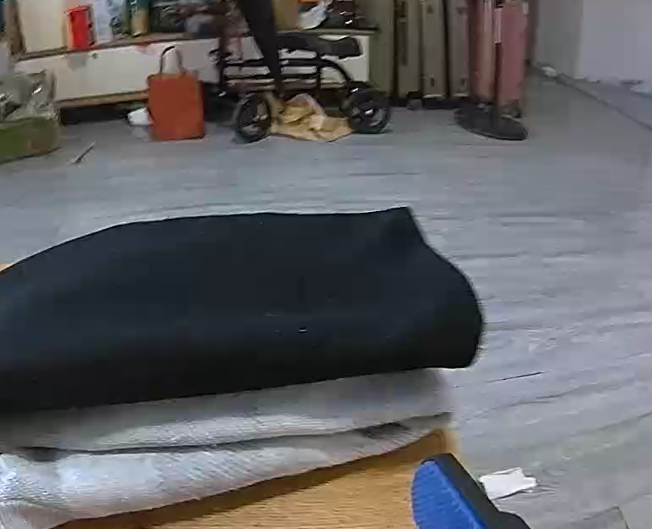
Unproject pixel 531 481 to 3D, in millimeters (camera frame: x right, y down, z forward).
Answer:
(376, 356, 804)

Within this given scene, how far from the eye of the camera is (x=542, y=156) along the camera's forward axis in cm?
215.4

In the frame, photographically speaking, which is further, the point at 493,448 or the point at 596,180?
the point at 596,180

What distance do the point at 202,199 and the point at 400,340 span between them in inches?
53.11

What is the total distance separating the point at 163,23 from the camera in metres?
2.041

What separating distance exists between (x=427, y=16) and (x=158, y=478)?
250.0 cm

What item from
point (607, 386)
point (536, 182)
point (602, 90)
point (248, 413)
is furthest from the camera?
point (602, 90)

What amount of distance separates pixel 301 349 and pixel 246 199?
1.325 meters

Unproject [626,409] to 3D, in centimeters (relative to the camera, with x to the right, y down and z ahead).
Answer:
(66.0, 28.4, 95.5)

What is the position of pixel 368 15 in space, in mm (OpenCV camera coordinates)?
(252, -1156, 2267)

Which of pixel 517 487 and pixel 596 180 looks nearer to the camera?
pixel 517 487

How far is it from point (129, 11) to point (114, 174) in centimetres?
85.3

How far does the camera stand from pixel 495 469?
0.825 meters

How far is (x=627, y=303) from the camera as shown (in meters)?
1.283

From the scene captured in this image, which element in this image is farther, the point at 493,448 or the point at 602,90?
the point at 602,90

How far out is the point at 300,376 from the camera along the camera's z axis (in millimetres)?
295

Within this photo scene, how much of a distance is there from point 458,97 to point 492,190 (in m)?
0.993

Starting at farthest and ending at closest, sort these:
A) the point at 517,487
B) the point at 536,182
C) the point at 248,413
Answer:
the point at 536,182 → the point at 517,487 → the point at 248,413

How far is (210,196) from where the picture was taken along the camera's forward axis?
158.7 centimetres

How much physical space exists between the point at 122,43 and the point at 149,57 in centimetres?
13.9

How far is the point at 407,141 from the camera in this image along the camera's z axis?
6.942 ft

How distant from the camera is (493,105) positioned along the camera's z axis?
2.466 m

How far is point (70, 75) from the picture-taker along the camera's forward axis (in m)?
1.954
